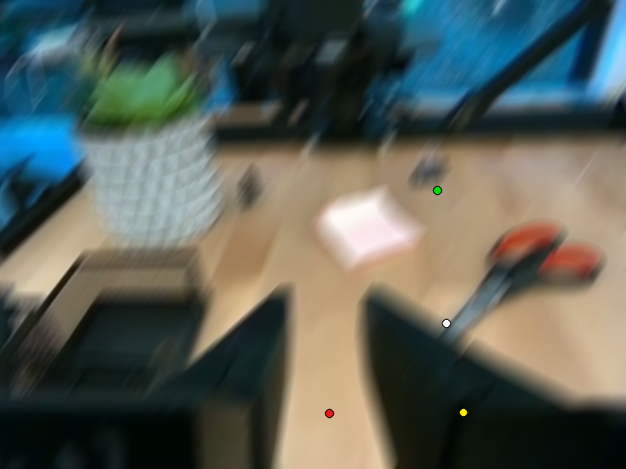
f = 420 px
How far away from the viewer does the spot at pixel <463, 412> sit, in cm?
Approx. 5.8 centimetres

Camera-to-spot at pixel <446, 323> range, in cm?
Approx. 32.5 centimetres

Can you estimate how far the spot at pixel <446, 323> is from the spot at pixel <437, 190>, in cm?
Approx. 20.6 centimetres

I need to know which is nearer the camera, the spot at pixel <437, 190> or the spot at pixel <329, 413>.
The spot at pixel <329, 413>

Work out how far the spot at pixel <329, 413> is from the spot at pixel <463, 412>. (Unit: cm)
Approx. 22.8 centimetres

